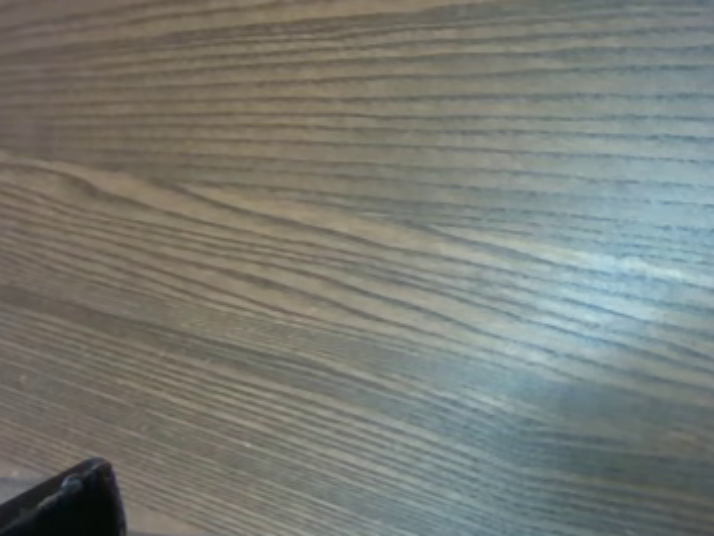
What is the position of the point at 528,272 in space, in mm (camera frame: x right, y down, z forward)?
(74, 2, 273)

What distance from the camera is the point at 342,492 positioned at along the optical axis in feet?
0.976

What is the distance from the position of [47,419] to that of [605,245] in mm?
299

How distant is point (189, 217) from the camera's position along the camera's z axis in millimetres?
344

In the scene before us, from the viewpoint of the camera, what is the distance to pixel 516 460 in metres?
0.268

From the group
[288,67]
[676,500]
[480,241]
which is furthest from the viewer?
[288,67]

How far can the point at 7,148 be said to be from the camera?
0.400 meters

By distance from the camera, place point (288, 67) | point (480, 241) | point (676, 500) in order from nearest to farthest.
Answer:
point (676, 500)
point (480, 241)
point (288, 67)

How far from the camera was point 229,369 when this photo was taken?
1.072 ft

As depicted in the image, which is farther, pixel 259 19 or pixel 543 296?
pixel 259 19

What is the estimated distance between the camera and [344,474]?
29.8 centimetres

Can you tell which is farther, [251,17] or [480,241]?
[251,17]

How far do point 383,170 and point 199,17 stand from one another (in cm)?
13.9

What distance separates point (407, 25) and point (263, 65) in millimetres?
77

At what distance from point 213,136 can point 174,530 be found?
0.640ft

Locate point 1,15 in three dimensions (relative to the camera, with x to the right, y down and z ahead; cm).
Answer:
(-21.0, -15.1, 41.3)

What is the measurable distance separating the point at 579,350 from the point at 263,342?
0.147m

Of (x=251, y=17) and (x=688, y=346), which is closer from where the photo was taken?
(x=688, y=346)

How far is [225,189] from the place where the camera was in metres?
0.338

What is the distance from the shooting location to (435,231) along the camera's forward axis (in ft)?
0.955

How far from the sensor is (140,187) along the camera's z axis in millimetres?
359

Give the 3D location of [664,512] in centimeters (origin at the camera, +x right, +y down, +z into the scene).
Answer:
(11.9, 9.5, 24.3)

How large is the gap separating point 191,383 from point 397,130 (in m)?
0.159
